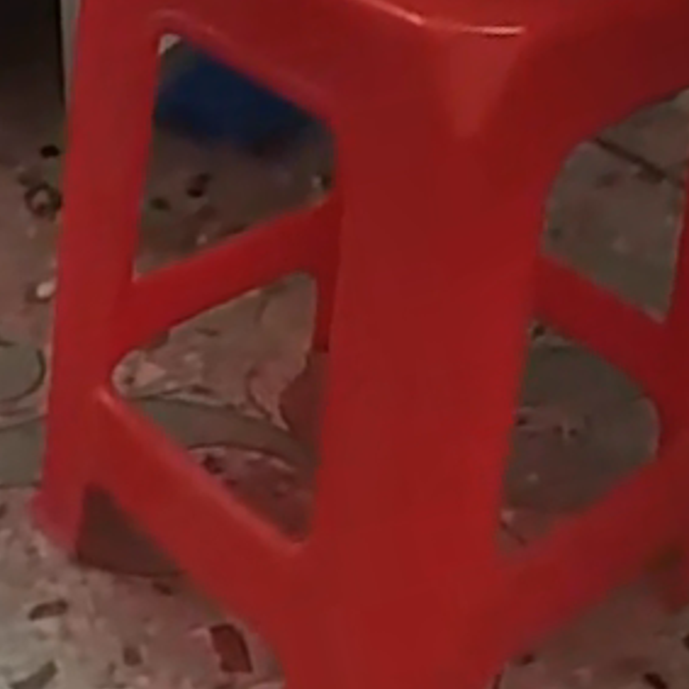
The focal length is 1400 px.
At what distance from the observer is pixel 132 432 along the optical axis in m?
0.831

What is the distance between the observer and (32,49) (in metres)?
1.395

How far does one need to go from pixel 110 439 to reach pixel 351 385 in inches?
8.39

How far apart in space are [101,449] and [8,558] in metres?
0.139

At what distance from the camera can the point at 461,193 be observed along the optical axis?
0.601 meters

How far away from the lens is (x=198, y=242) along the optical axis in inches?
49.89

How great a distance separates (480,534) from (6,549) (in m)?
0.390

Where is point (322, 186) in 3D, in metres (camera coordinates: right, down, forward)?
(-0.021, -0.148, 1.326)

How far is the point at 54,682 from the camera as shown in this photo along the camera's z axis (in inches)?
34.13

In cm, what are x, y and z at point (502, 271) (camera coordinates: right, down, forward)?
(7.0, -3.2, 63.4)

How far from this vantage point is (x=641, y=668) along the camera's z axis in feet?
3.073

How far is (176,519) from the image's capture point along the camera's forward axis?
2.633ft

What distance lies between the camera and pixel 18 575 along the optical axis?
3.052 feet

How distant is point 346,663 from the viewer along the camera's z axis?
747 mm

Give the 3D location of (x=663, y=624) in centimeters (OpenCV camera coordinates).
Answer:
(21.7, 19.2, 96.6)
